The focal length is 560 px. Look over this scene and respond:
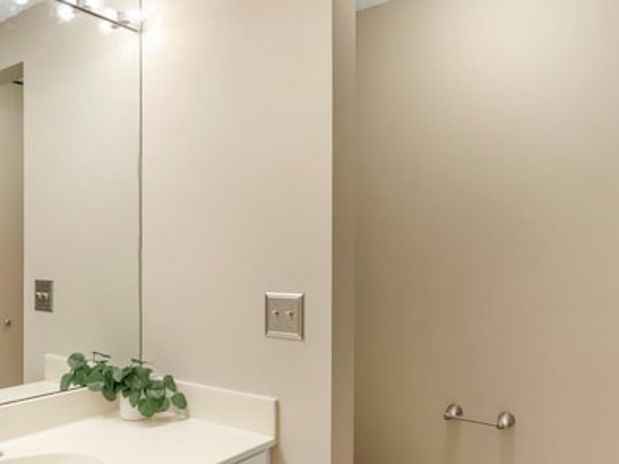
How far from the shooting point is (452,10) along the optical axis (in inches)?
90.9

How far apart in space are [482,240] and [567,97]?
1.85 feet

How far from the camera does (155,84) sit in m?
1.77

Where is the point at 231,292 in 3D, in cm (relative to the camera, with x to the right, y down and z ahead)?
(-22, 17, 157)

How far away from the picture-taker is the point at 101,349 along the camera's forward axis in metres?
1.74

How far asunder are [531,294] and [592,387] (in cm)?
36

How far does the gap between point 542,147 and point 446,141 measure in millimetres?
348

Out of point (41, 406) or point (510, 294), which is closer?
point (41, 406)

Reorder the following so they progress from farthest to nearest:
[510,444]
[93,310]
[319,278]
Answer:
[510,444] → [93,310] → [319,278]

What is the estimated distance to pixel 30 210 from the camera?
162cm

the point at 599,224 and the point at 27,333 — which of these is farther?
the point at 599,224

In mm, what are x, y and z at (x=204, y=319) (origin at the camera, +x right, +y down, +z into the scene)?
(-312, 259, 1620)

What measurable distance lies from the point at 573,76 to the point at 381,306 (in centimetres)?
109

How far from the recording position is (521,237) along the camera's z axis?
7.03 feet

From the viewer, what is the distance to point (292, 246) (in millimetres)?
1470

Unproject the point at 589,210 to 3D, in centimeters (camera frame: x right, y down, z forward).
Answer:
(93, -7, 204)

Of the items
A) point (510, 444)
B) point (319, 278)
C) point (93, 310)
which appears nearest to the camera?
point (319, 278)

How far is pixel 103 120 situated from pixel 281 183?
2.28ft

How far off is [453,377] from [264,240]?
3.74 feet

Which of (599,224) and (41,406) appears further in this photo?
(599,224)

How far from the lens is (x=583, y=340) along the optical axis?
2027 mm

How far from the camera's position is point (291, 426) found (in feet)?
4.77

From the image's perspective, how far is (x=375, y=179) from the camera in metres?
2.47
